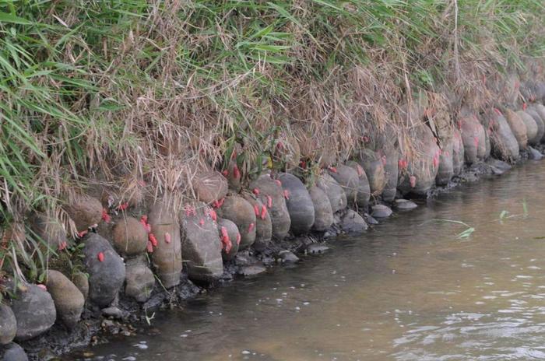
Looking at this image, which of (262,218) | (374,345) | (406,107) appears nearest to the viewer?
(374,345)

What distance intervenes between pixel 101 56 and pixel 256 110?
142 cm

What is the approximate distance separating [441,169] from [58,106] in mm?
5928

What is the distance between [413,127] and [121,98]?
393 centimetres

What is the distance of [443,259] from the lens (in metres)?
9.64

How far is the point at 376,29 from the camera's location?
10295 millimetres

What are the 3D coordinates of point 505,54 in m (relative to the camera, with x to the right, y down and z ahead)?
(2.03, -1.10, 13.40)

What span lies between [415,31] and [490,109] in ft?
8.58

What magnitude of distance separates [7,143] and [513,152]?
8422 millimetres

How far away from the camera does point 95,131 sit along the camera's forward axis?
716cm

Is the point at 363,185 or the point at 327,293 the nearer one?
the point at 327,293

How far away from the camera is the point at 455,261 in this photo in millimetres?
9552

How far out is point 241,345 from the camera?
742 centimetres

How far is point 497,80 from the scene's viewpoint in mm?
13400

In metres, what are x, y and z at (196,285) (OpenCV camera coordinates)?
(-0.43, 0.59, 8.68)

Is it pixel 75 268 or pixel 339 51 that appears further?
pixel 339 51

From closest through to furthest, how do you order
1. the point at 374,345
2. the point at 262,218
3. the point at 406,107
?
the point at 374,345, the point at 262,218, the point at 406,107

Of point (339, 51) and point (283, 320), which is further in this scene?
point (339, 51)

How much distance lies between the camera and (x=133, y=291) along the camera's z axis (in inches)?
314

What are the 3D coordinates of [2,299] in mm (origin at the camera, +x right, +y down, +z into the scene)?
(-1185, 525, 6769)

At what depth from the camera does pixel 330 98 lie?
9.94 meters

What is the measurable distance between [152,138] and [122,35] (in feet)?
2.16

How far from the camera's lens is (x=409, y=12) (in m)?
10.9
